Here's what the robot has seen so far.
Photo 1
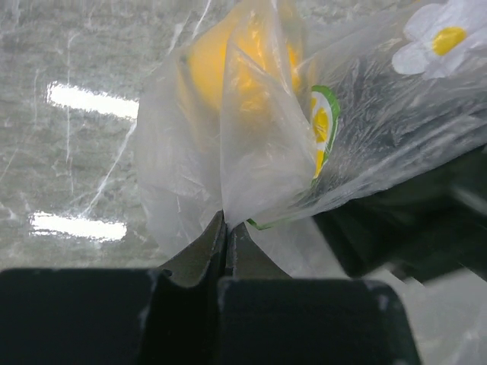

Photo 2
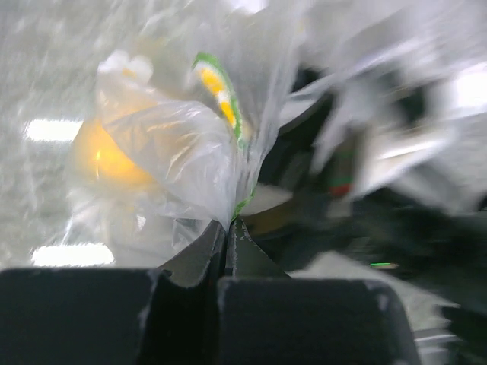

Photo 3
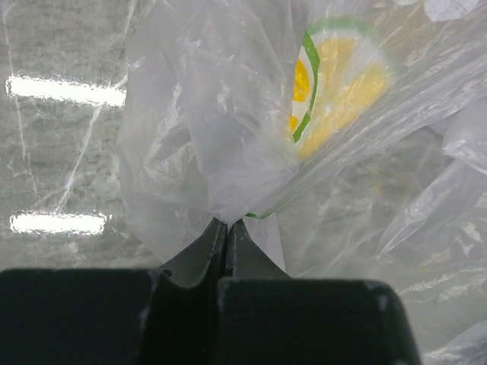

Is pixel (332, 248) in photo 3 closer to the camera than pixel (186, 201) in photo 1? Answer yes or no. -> No.
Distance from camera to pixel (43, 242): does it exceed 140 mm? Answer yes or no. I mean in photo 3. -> Yes.
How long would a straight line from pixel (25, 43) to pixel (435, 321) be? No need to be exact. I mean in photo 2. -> 563 mm.
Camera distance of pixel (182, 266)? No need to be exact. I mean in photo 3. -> 83 mm.
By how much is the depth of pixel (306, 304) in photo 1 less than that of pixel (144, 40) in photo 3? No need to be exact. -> 181 mm.
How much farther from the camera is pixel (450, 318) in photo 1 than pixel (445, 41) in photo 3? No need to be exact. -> 59 mm.
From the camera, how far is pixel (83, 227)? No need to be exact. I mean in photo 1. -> 236 mm.
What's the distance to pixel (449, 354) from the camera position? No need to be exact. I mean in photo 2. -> 391 mm.
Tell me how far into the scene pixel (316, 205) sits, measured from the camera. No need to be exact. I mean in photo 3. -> 271 mm.
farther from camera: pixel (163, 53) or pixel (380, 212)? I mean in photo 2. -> Pixel (163, 53).
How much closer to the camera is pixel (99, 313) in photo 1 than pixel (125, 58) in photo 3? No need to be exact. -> 179 mm.
